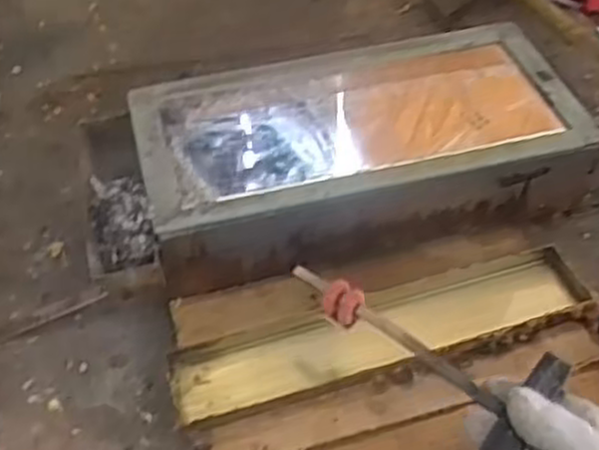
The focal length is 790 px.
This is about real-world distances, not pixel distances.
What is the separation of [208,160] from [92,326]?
14.9 cm

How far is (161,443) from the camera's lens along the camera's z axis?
1.688ft

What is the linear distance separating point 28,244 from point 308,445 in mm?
288

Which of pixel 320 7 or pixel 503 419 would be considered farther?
pixel 320 7

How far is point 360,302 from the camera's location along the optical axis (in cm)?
49.8

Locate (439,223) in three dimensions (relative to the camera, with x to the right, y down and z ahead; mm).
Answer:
(104, -1, 589)

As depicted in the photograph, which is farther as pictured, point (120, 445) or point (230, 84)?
point (230, 84)

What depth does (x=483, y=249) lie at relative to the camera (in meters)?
0.612

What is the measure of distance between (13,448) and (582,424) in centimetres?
35.2

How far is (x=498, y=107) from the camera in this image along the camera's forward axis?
603mm

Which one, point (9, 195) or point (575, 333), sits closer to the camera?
point (575, 333)

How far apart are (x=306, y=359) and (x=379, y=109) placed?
0.199 metres

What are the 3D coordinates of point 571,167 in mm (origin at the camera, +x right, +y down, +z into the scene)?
(203, -43, 587)

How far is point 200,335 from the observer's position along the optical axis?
1.848 feet

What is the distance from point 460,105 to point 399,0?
0.315 metres

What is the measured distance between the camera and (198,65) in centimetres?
81.7

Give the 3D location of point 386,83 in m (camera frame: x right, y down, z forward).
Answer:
(0.069, -0.113, 0.634)

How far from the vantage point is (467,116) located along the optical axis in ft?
1.968

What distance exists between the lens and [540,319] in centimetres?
55.0

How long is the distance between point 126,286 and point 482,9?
527mm

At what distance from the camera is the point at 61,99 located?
30.25 inches

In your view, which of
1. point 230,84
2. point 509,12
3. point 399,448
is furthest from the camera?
point 509,12

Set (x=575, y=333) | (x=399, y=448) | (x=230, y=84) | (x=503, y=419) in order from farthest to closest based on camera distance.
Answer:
(x=230, y=84) → (x=575, y=333) → (x=399, y=448) → (x=503, y=419)
